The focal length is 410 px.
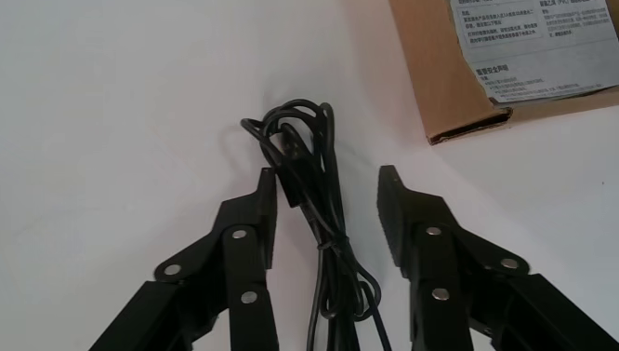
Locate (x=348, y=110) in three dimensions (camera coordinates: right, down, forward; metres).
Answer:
(0.019, -0.032, 0.199)

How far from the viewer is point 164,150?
6.47 inches

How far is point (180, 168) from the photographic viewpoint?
166 millimetres

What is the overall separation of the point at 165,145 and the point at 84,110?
0.033 m

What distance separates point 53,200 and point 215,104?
0.072 metres

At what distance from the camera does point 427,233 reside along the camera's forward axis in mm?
116

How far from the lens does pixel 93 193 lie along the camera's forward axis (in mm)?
152

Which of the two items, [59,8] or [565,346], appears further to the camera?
[59,8]

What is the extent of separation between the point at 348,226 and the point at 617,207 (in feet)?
0.663

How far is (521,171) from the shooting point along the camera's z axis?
240mm

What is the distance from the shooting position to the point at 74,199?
15.0 centimetres

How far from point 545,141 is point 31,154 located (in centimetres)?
26.9

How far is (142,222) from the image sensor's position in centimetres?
15.7

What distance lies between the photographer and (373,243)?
195mm

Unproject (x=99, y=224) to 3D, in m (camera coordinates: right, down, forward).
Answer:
(-0.079, 0.019, 0.152)

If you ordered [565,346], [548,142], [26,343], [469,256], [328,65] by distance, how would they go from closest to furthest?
[565,346] → [469,256] → [26,343] → [328,65] → [548,142]

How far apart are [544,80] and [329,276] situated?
182 mm

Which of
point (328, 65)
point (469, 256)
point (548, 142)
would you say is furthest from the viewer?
point (548, 142)

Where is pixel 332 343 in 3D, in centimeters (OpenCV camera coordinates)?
(0.9, 7.0, 17.0)

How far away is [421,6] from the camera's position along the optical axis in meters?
0.186

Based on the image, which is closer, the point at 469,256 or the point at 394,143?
the point at 469,256

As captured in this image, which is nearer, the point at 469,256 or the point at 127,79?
the point at 469,256

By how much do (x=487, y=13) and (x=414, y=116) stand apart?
0.081 metres
